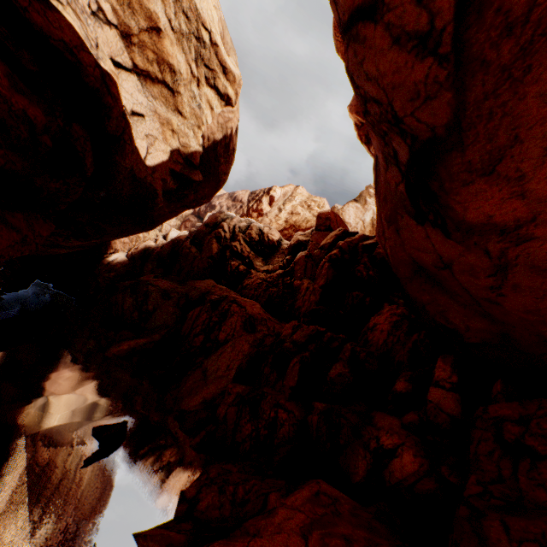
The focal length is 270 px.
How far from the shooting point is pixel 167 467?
11.7 metres

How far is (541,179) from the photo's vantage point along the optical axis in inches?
185

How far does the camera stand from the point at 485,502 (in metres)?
5.89

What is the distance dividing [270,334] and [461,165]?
16.9 metres

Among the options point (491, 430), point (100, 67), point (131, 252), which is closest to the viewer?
point (491, 430)

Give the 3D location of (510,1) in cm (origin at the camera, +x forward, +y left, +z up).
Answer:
(340, -295, 339)

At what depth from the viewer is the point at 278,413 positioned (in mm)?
12781

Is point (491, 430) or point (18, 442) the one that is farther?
point (18, 442)

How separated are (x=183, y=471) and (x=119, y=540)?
3.74 metres

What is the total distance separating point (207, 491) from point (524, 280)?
38.9 feet

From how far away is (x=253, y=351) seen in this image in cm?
1722

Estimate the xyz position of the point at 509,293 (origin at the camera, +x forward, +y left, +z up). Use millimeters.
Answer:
(6754, -5836, -496)

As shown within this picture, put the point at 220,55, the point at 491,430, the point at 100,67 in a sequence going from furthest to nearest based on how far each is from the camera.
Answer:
1. the point at 220,55
2. the point at 100,67
3. the point at 491,430

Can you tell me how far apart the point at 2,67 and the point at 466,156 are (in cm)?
1093

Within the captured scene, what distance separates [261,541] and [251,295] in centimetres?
2120

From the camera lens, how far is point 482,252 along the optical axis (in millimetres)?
6719

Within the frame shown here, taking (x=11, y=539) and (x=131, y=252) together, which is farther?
(x=131, y=252)

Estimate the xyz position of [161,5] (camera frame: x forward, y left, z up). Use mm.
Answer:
(13297, 5464, 13027)

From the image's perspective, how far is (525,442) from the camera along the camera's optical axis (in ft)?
21.1

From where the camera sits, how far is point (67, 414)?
12.9 metres

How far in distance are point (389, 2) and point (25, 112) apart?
360 inches

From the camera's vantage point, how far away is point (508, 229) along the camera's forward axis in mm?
5816

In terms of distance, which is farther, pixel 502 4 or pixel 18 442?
pixel 18 442
